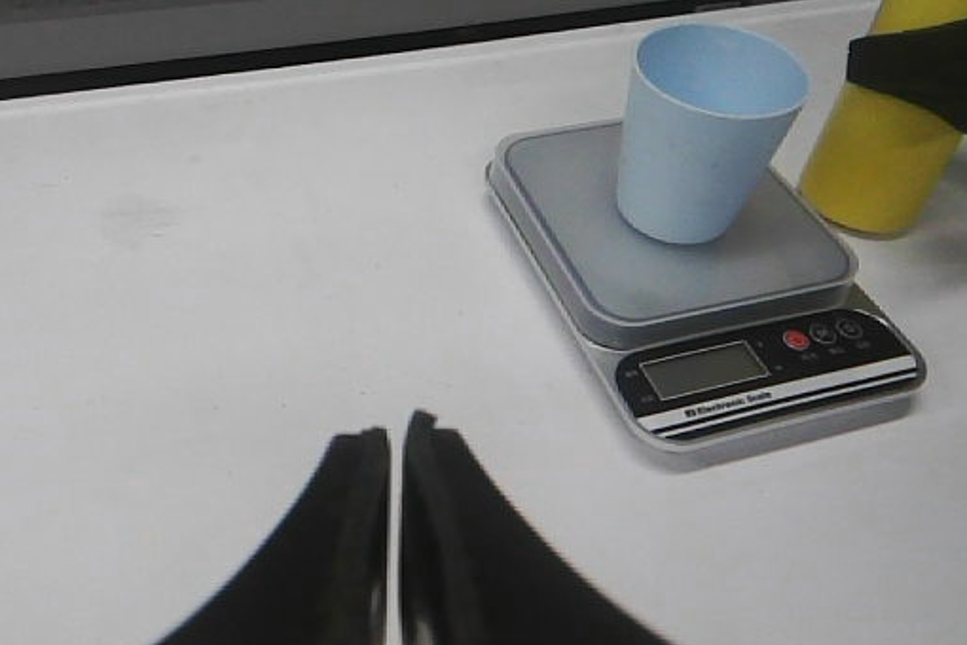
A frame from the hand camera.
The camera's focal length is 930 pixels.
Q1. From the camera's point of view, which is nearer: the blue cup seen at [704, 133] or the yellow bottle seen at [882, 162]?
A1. the blue cup

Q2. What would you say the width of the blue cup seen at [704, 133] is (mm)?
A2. approx. 65 mm

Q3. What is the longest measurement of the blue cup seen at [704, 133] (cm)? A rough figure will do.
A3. approx. 10 cm

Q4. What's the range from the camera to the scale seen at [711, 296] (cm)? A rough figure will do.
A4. approx. 43 cm

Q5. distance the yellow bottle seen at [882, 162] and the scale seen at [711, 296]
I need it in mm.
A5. approx. 137 mm

